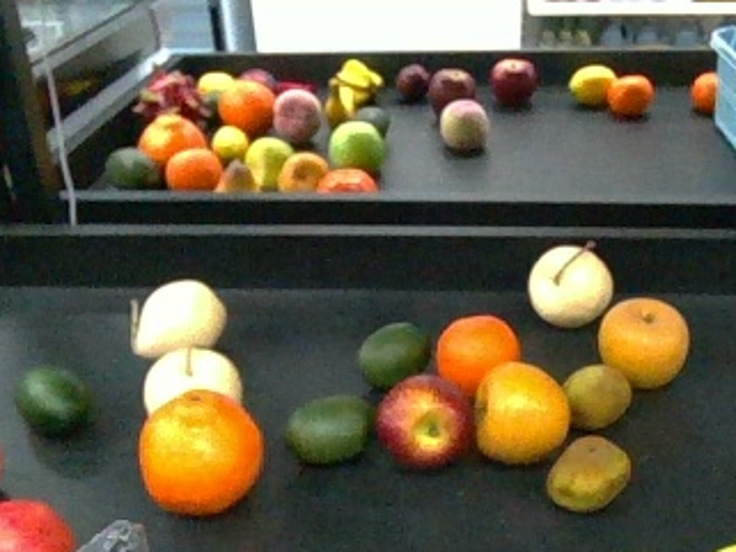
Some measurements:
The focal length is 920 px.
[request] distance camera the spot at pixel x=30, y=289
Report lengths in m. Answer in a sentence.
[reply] Relative to the camera, the spot at pixel x=30, y=289 sits at a depth of 1.128 meters.
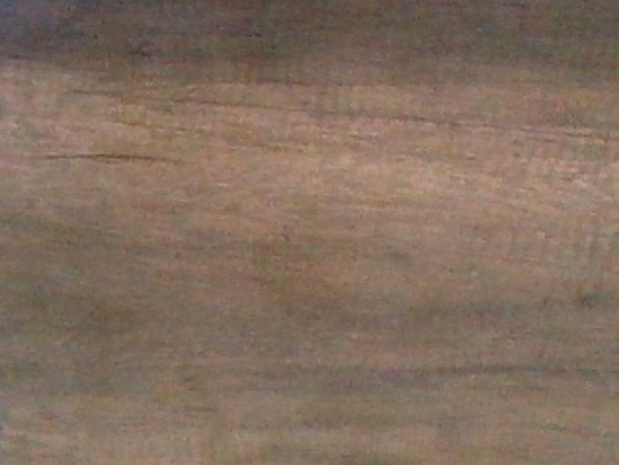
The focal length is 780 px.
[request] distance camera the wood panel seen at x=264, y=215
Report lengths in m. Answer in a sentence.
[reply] Relative to the camera, the wood panel seen at x=264, y=215 sits at a depth of 0.407 meters.
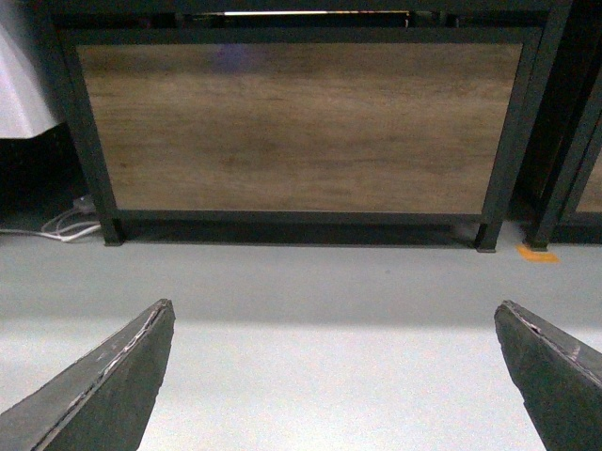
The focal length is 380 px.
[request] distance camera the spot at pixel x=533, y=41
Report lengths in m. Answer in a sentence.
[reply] Relative to the camera, the spot at pixel x=533, y=41 sits at a depth of 0.748 meters.
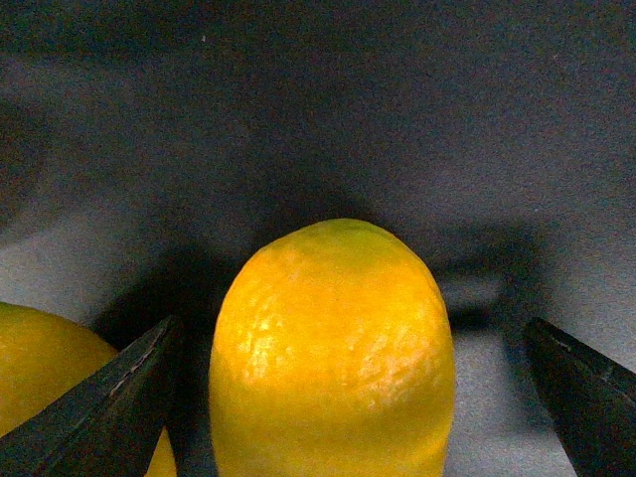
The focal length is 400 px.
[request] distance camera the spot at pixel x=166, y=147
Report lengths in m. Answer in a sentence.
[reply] Relative to the camera, the spot at pixel x=166, y=147 sits at a depth of 0.127 meters.
